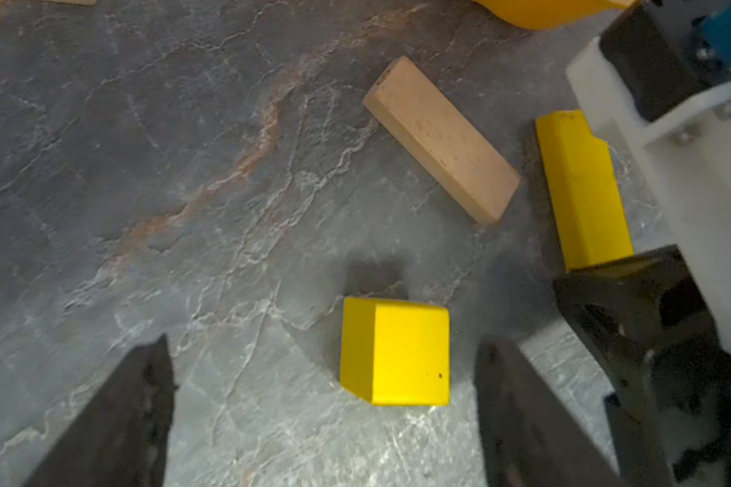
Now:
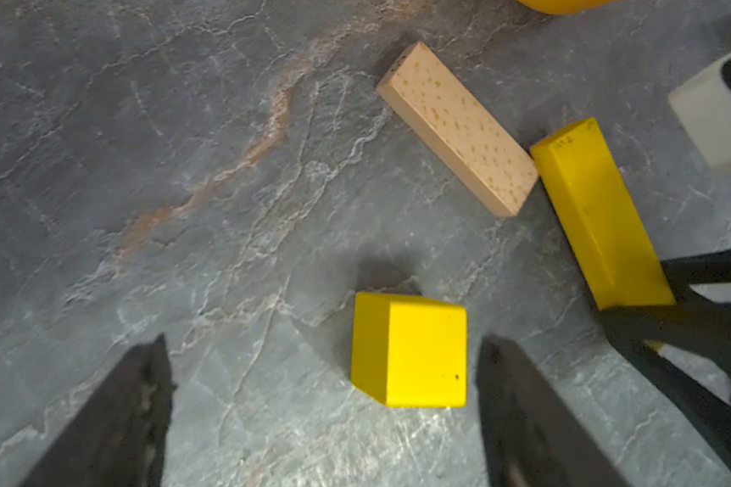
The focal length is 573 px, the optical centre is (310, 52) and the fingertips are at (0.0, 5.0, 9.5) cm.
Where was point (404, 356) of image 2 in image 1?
[389, 357]
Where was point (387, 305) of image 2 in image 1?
[373, 308]
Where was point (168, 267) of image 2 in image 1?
[163, 273]
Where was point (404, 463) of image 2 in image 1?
[391, 462]
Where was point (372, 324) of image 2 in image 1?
[359, 327]
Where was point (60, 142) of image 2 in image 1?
[60, 154]
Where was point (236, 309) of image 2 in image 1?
[228, 313]
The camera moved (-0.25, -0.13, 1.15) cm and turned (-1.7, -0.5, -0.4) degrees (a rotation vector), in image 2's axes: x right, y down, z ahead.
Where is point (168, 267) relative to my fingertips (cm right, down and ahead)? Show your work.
Same point in image 1: (163, 273)
Lens distortion: small
With the camera's turn undone = (163, 273) rotated by (1.7, 0.5, 0.4) degrees = (168, 252)
Shift in y = 252 - 267 = -15 px
Pixels from centre = 252 - 52 = 200 px
Depth = (focal length * move down - pixels from centre * move ahead) / shift = (573 * (-0.13) - 200 * 1.15) / (-15) = (-74.49 - 230) / (-15) = -304.49 / (-15) = 20.3 cm
Right of the camera: about -5.0 cm
Down from the camera: about 7.1 cm
Offset = (right, down, depth) - fingertips = (-5.0, 7.1, 20.3) - (0.0, 5.0, 9.5) = (-5.0, 2.1, 10.8) cm
Would the fingertips close on that exact spot? no
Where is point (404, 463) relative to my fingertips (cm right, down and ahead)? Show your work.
Same point in image 1: (391, 462)
Lens distortion: small
With the camera's turn undone = (391, 462) rotated by (1.7, 0.5, 0.4) degrees = (392, 438)
Shift in y = 438 - 463 = -25 px
Pixels from centre = 438 - 52 = 386 px
Depth = (focal length * move down - pixels from centre * move ahead) / shift = (573 * (-0.13) - 386 * 1.15) / (-25) = (-74.49 - 443.9) / (-25) = -518.39 / (-25) = 20.7 cm
Right of the camera: about 3.4 cm
Down from the camera: about 13.9 cm
Offset = (right, down, depth) - fingertips = (3.4, 13.9, 20.7) - (0.0, 5.0, 9.5) = (3.4, 8.9, 11.2) cm
Would the fingertips close on that exact spot? no
